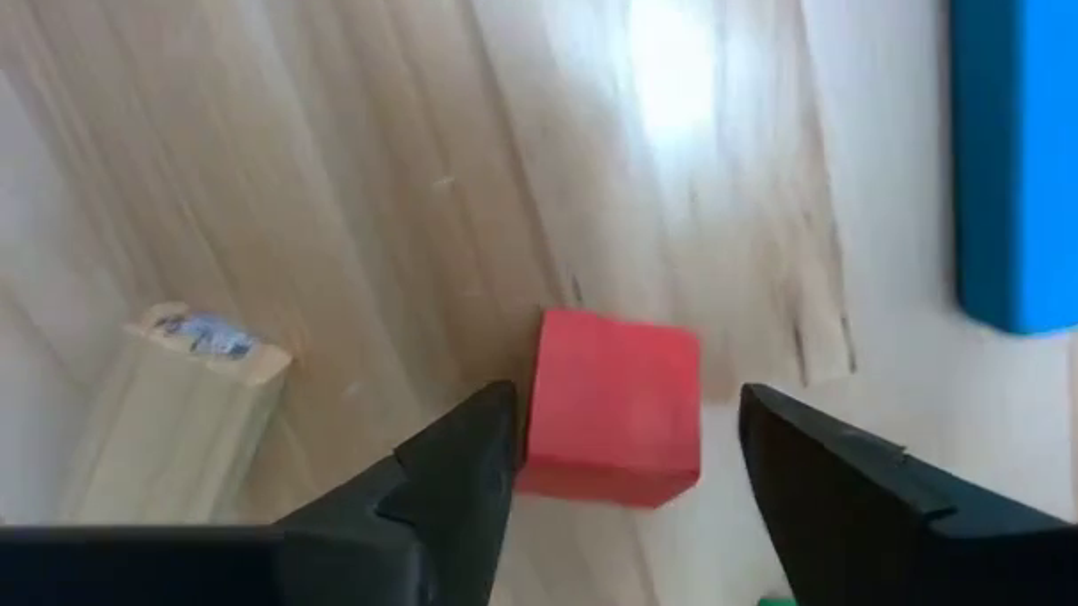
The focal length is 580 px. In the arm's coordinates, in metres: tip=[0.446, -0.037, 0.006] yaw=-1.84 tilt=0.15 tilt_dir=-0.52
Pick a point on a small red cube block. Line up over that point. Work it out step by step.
Small red cube block: at (613, 407)
Where the gripper would land: (631, 404)
Gap right in the image ≈ -0.004 m
Gap up in the image ≈ 0.004 m
Image right, in the arm's axes = (cos(yaw), sin(yaw)) = (cos(-1.84), sin(-1.84)) = (-0.266, -0.964)
Image up, in the arm's axes = (-sin(yaw), cos(yaw)) = (0.964, -0.266)
Move = gap right × image right + gap up × image up = -0.004 × (-0.266, -0.964) + 0.004 × (0.964, -0.266) = (0.005, 0.003) m
New position = tip + move = (0.446, -0.037) + (0.005, 0.003) = (0.451, -0.034) m
Length of the move = √(0.005² + 0.003²) = 0.006 m
Already lined up (within 0.02 m)? 0.006 < 0.02, so yes
